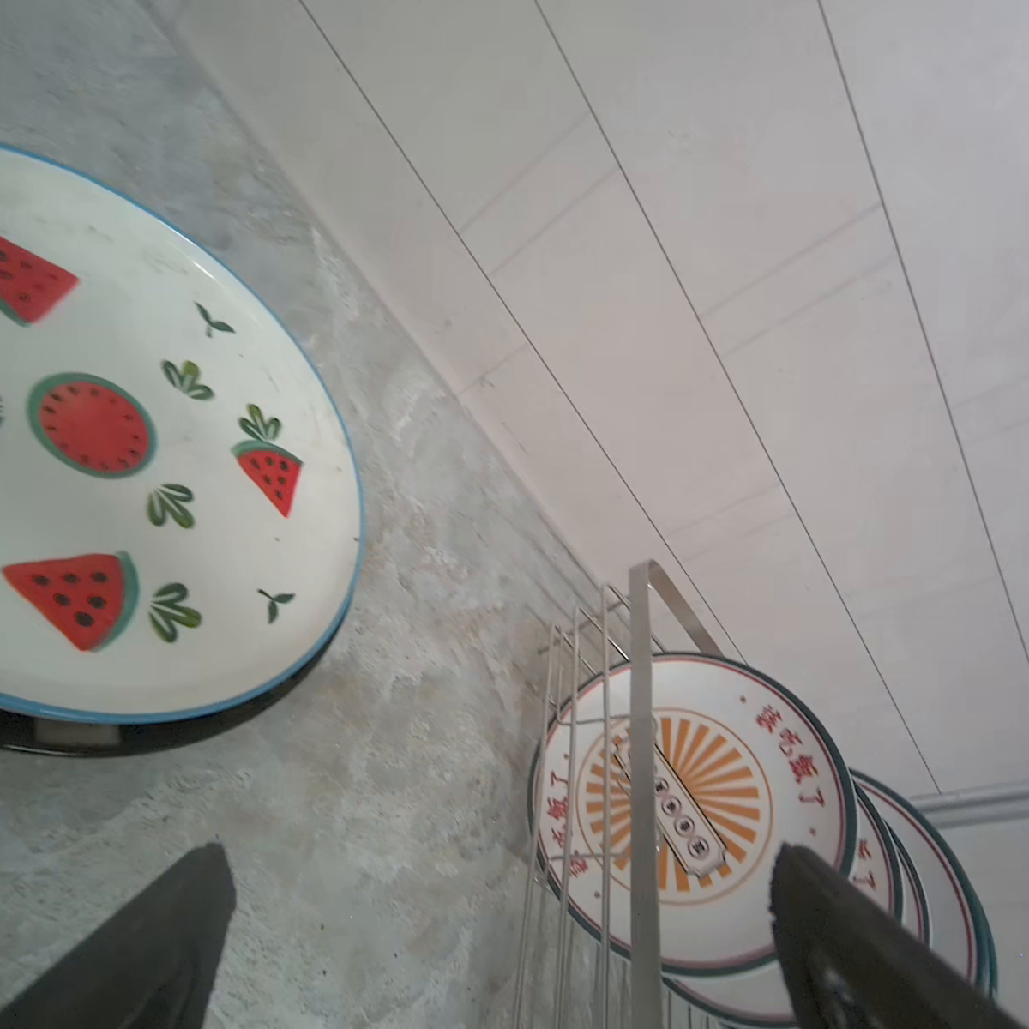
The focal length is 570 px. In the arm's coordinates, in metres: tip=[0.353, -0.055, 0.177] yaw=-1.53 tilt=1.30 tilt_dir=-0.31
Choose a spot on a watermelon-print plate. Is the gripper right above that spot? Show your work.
Watermelon-print plate: pixel (33, 466)
Spot straight below the gripper: (65, 960)
Error right in the picture ≈ -0.074 m
Error up in the picture ≈ 0.122 m
Picture right, in the arm's axes = (cos(yaw), sin(yaw)) = (cos(-1.53), sin(-1.53)) = (0.041, -0.999)
Picture up, in the arm's axes = (-sin(yaw), cos(yaw)) = (0.999, 0.041)
Move = error right × picture right + error up × picture up = -0.074 × (0.041, -0.999) + 0.122 × (0.999, 0.041) = (0.119, 0.079) m
New position = tip + move = (0.353, -0.055) + (0.119, 0.079) = (0.472, 0.024) m
Length of the move = √(0.119² + 0.079²) = 0.143 m
Lined up (within 0.02 m)? 0.143 ≥ 0.02, so no
